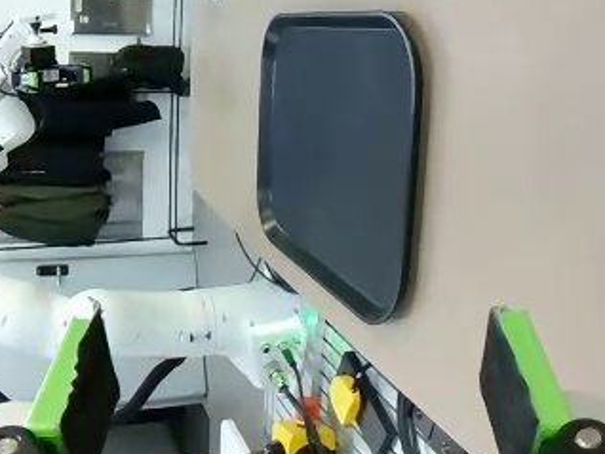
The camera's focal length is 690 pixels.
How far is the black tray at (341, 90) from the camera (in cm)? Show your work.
Physical span: about 26.3 cm
Edges: (333, 293), (344, 14)
Span in the image = sqrt((344 - 333)^2 + (293 - 14)^2) = 279 px
Distance from the camera = focal length * physical span / span in the image = 690 * 26.3 / 279 = 65.0 cm
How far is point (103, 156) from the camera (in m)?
4.179
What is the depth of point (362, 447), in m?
0.917
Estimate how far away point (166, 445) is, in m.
4.994
